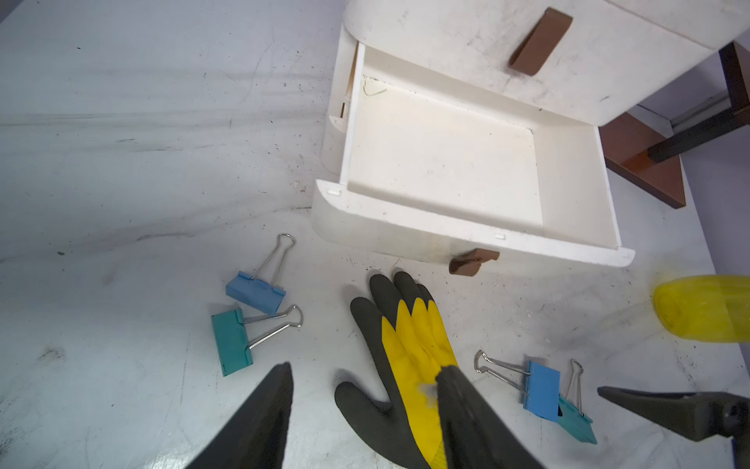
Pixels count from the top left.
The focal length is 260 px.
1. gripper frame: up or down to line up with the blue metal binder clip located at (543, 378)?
down
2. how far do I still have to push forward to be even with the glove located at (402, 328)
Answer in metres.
roughly 0.139 m
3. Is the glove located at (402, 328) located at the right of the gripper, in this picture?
yes
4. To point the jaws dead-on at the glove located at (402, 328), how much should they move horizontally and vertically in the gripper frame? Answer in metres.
0.034 m to the right, 0.119 m down
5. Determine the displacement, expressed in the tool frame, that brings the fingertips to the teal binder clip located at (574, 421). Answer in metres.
0.235 m to the right, 0.230 m down, 0.114 m forward
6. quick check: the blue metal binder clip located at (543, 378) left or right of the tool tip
right
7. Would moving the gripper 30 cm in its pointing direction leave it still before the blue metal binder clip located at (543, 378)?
no
